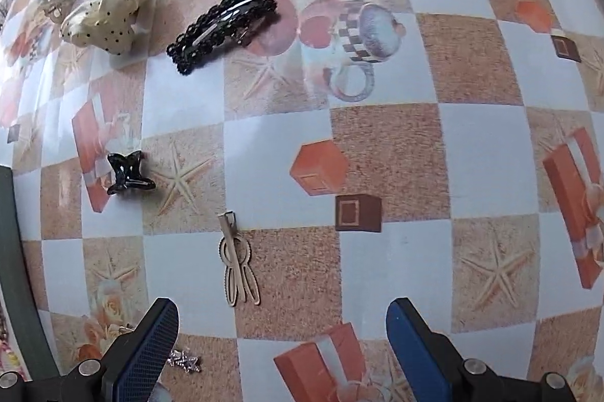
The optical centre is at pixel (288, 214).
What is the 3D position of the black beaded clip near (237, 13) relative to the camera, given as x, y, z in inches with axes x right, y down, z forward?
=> (-1.1, -5.3, 6.8)
